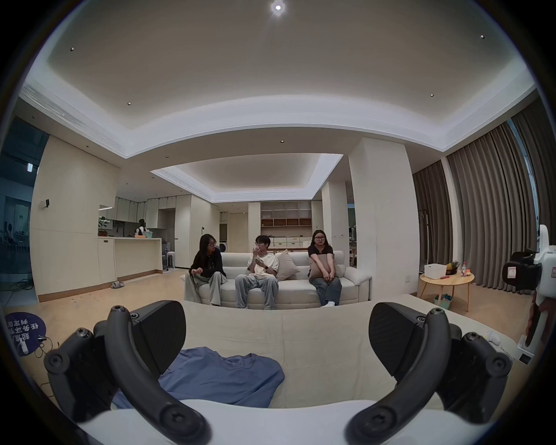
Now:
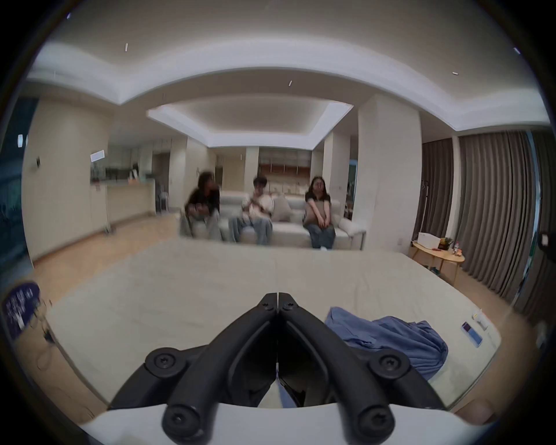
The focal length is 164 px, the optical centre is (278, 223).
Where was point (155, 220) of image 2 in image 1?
[161, 277]
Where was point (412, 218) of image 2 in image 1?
[415, 253]
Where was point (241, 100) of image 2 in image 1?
[239, 160]
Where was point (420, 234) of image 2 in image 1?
[426, 266]
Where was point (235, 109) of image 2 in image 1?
[235, 168]
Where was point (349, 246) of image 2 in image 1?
[357, 295]
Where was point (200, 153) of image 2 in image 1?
[204, 210]
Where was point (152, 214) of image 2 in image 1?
[158, 271]
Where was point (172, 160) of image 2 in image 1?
[177, 216]
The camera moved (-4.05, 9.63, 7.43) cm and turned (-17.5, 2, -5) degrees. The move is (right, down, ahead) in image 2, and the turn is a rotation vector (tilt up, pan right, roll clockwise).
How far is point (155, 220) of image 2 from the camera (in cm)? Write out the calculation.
In image 1: (161, 277)
Lens distortion: too large to triangulate
Estimated depth ≈ 329.1 cm
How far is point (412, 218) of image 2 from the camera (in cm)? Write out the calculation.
In image 1: (415, 253)
Lens distortion: too large to triangulate
Estimated depth ≈ 182.8 cm
